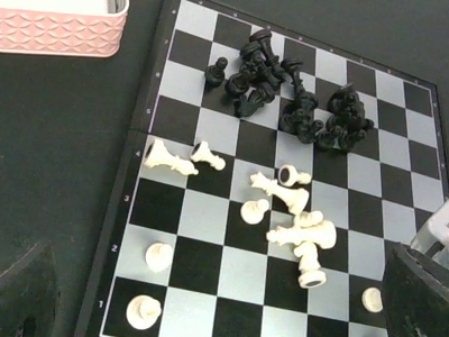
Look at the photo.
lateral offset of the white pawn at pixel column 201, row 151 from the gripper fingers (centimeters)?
1.6 centimeters to the left.
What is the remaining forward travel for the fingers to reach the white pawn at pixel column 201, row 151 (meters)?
0.186 meters.
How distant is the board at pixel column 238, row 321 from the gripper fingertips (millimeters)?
194 millimeters.
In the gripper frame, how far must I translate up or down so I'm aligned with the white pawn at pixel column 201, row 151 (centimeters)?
7.6 centimeters down.
